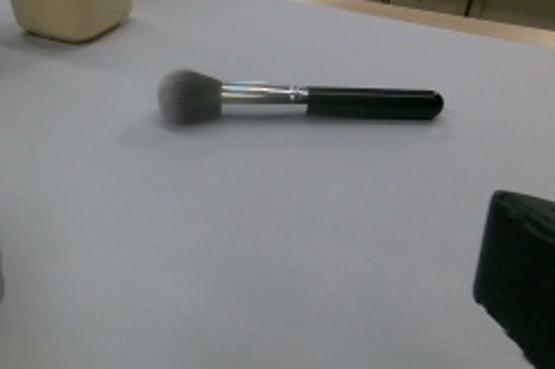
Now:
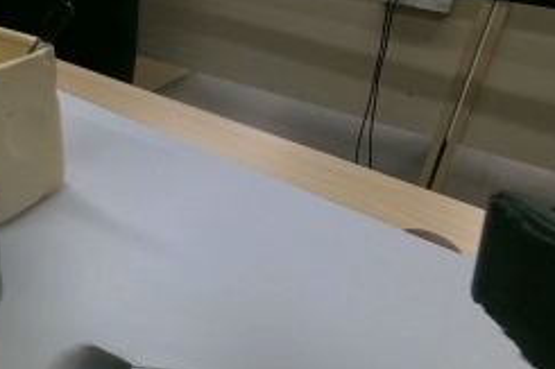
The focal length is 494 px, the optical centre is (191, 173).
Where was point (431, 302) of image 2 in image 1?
[448, 58]
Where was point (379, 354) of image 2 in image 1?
[409, 84]
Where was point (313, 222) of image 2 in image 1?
[346, 25]
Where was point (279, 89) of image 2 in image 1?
hidden
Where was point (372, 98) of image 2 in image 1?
hidden
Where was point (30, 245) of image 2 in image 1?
[117, 50]
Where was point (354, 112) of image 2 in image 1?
hidden
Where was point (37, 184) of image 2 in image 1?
[114, 7]
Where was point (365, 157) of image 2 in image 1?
hidden
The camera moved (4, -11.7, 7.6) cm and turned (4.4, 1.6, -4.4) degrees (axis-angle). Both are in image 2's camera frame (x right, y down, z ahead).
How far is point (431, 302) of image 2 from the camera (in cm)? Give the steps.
In image 1: (448, 58)
Lens distortion: small
With the camera's turn undone = (448, 58) rotated by (-4.4, -1.6, 4.4) degrees = (434, 118)
Disparity in y = 118 - 302 = -184 px
Pixels from centre = 118 - 173 = -55 px
Depth = (focal length * move down - pixels from centre * move ahead) / disparity = (494 * (-11.7) - (-55) * 7.6) / (-184) = (-5779.8 - (-418)) / (-184) = -5361.8 / (-184) = 29.1 cm
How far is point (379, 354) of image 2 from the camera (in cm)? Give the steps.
In image 1: (409, 84)
Lens distortion: small
With the camera's turn undone = (409, 84) rotated by (-4.4, -1.6, 4.4) degrees = (395, 140)
Disparity in y = 140 - 354 = -214 px
Pixels from centre = 140 - 173 = -33 px
Depth = (focal length * move down - pixels from centre * move ahead) / disparity = (494 * (-11.7) - (-33) * 7.6) / (-214) = (-5779.8 - (-250.8)) / (-214) = -5529 / (-214) = 25.8 cm
